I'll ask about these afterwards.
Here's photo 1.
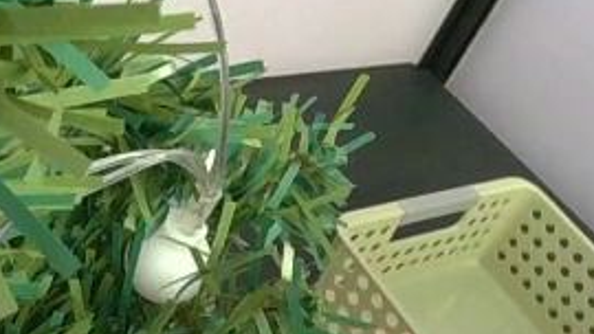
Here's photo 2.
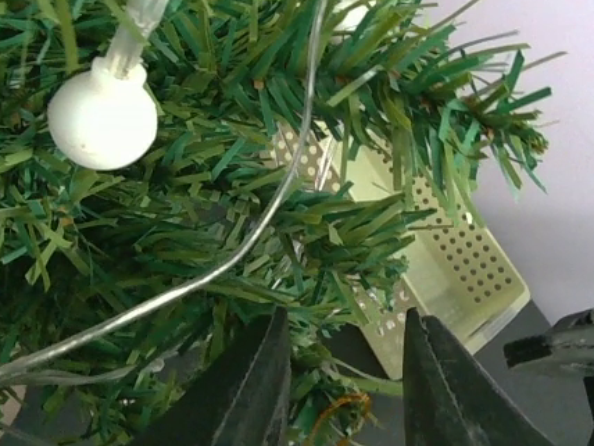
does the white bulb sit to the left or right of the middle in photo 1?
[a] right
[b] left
[b] left
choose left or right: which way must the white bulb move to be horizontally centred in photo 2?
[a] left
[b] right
[b] right
